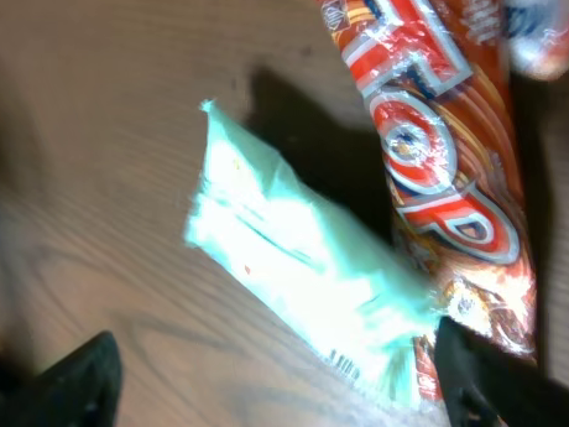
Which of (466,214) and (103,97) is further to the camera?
(103,97)

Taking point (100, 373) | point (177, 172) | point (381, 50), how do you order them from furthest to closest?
point (177, 172), point (381, 50), point (100, 373)

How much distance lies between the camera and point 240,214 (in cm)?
15.1

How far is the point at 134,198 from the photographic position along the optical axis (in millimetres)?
237

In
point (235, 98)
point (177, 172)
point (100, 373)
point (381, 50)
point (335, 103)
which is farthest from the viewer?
point (177, 172)

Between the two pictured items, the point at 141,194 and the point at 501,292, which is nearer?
the point at 501,292

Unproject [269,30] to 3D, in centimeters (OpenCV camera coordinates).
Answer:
(-0.6, -7.6, 16.5)

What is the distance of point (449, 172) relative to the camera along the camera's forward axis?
0.120 m

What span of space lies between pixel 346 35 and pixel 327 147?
52 millimetres

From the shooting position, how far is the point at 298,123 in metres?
0.171

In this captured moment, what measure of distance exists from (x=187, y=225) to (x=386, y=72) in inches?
5.51

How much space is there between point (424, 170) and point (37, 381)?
0.110m

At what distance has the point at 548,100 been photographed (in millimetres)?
129

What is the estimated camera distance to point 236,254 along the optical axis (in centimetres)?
15.8

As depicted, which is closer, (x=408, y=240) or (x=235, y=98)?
(x=408, y=240)

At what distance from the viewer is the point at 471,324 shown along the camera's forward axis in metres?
0.136

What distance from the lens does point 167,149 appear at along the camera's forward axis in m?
0.212

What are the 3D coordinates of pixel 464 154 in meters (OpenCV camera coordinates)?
(0.052, -0.017, 0.118)

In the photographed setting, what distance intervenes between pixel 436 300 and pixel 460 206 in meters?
0.033

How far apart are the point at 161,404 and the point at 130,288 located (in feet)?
0.302

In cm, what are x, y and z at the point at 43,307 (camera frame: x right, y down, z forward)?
(-20.7, 8.1, 33.5)

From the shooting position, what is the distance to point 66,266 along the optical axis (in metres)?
0.297

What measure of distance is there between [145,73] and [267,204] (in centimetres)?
11.4
